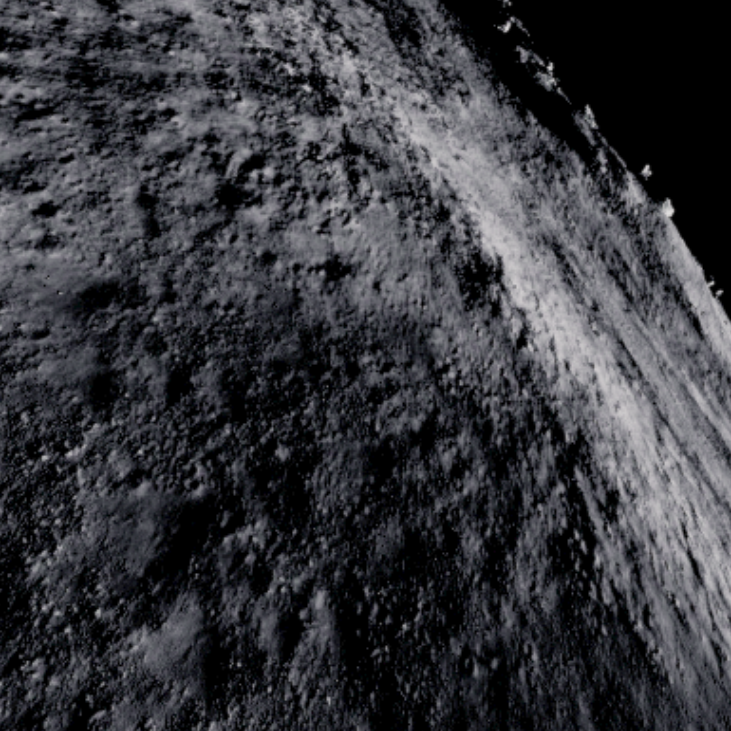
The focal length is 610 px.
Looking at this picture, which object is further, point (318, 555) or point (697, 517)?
point (697, 517)

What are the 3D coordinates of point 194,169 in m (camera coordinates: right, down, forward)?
(-3.76, -4.45, 14.04)

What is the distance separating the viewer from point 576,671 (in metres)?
11.8

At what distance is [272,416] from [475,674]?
556 cm

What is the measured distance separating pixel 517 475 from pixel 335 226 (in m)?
8.25

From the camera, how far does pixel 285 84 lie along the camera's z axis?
2076 centimetres

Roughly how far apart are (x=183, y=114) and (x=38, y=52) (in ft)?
10.1

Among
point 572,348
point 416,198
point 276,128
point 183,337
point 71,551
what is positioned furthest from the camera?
point 572,348

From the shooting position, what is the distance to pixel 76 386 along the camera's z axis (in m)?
9.21

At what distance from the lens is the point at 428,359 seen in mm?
15694

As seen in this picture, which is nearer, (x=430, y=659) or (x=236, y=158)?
(x=430, y=659)

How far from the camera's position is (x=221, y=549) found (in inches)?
356

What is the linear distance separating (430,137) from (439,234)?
51.0 feet

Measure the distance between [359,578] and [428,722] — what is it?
2277mm

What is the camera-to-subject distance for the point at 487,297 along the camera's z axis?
2183 centimetres

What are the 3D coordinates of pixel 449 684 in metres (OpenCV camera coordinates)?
(1.40, 5.04, 9.90)

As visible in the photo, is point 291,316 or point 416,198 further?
point 416,198

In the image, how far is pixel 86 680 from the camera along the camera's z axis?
721 centimetres

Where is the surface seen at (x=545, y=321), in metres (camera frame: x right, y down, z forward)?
(8.16, -2.00, 26.30)

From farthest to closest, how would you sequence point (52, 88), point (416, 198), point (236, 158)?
1. point (416, 198)
2. point (236, 158)
3. point (52, 88)

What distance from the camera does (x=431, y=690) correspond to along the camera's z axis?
9.65 metres

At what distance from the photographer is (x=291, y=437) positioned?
11.1m

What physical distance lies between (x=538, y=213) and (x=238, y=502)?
1776 inches
